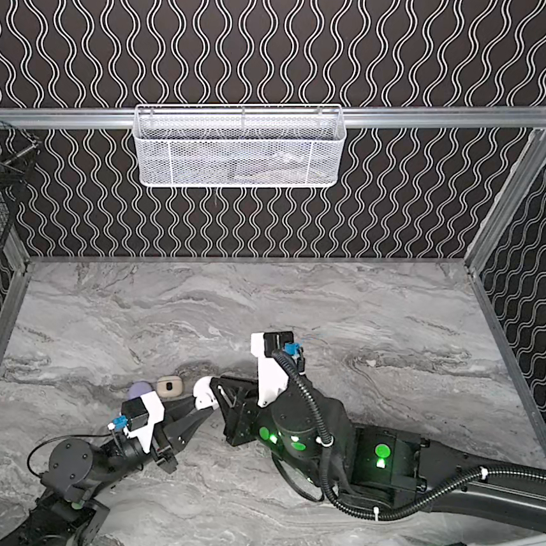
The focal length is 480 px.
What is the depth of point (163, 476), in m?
0.88
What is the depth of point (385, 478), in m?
0.48
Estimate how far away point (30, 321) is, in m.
1.11
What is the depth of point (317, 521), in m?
0.83
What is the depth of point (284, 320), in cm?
111.5
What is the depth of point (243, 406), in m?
0.56
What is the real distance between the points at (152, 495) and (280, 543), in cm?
24.1
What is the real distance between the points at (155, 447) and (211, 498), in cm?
27.4
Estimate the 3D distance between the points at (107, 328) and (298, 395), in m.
0.70
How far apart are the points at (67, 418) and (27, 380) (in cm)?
13.3
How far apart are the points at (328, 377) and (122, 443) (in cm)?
50.7
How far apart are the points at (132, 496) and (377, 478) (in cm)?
52.5
